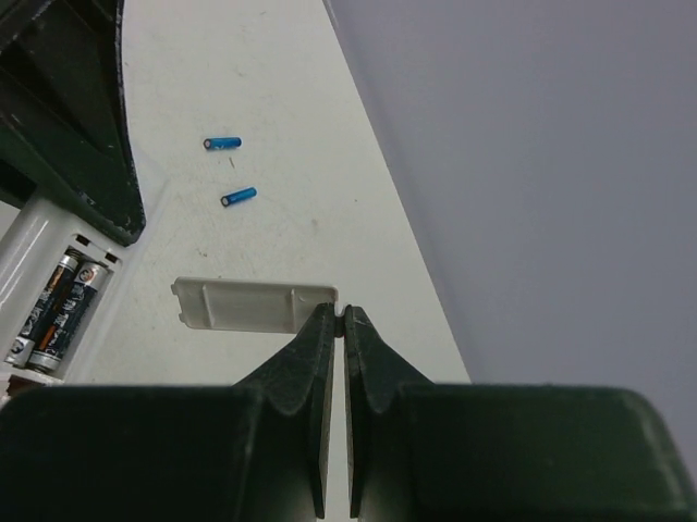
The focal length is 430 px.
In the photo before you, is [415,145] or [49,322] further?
[415,145]

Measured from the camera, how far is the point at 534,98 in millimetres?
622

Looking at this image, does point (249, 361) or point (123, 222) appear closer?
point (123, 222)

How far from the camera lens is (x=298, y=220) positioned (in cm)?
50.2

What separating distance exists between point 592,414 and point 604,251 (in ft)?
2.27

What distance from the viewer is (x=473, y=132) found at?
682mm

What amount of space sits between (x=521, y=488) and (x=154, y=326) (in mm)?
335

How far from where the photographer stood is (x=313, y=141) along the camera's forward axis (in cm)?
57.6

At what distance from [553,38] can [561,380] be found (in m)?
0.53

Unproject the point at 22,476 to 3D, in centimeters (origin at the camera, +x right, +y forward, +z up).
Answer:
(-2.2, 2.9, -1.5)

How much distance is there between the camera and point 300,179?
0.53m

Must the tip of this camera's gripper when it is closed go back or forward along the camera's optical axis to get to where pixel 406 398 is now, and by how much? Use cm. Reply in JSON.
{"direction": "back", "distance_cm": 11.2}

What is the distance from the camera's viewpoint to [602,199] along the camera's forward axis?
1.992 ft

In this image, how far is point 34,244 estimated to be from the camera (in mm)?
148

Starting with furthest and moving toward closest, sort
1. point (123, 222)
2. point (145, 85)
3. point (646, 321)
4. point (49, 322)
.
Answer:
point (646, 321) > point (145, 85) > point (123, 222) > point (49, 322)

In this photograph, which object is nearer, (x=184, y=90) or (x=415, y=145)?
(x=184, y=90)

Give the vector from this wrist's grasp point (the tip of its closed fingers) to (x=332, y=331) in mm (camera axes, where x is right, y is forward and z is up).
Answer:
(-1, -24, -2)

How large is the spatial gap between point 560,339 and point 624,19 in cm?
46.2

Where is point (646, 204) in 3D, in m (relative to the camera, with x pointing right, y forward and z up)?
(0.411, 0.580, 0.075)

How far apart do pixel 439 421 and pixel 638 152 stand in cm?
68.0

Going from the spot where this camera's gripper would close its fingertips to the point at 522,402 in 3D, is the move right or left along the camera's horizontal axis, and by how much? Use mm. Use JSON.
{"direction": "right", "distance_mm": 16}

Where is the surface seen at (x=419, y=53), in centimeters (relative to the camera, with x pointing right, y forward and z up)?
(12.0, 69.6, 33.6)

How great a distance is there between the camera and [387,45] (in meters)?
0.72

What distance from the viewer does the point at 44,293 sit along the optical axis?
0.486ft

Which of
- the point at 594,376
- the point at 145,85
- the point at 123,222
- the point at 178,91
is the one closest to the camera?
the point at 123,222

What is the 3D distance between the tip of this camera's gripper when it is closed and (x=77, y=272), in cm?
9.9

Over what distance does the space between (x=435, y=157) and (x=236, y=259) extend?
0.44 m
